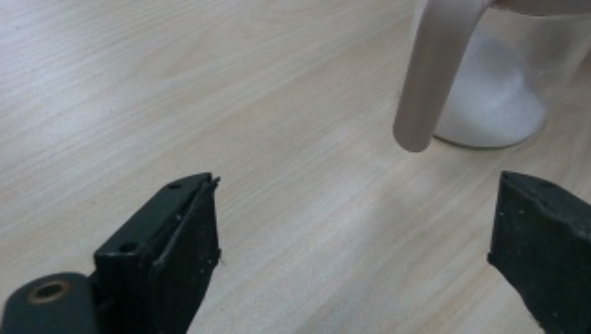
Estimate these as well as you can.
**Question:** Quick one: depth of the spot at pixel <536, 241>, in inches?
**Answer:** roughly 3.2 in

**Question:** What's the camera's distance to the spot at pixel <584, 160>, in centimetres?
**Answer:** roughly 18.7 cm

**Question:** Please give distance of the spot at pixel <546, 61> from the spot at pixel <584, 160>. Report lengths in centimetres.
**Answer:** roughly 6.5 cm

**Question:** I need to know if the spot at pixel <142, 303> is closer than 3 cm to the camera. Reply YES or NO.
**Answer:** NO

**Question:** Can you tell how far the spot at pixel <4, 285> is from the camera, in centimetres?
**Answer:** roughly 15.8 cm

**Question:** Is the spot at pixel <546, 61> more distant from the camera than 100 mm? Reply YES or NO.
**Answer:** YES

